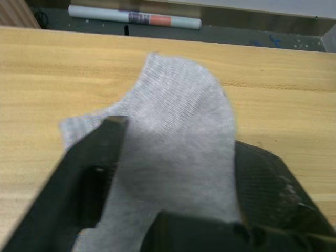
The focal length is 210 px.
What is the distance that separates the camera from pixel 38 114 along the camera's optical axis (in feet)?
0.390

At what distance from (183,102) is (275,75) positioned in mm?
69

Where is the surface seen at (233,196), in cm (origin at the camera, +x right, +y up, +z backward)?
(2.8, -3.0, -8.8)

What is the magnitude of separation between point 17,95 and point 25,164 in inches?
1.86

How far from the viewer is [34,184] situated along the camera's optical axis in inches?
4.04

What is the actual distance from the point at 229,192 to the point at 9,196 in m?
0.108

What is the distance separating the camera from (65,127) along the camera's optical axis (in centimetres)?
11.1

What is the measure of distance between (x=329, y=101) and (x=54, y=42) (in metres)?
0.181

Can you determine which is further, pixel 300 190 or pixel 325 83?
pixel 325 83

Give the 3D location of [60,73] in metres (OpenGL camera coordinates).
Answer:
(-0.068, 0.033, -0.128)

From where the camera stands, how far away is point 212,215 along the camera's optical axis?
0.280 feet

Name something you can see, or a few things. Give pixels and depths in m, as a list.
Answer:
- sock [178,120]: 0.102 m

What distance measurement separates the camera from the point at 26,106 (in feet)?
0.400

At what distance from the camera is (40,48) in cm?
13.5

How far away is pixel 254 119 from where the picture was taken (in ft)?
0.380

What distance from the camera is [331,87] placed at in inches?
5.02

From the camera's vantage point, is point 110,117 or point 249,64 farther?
point 249,64
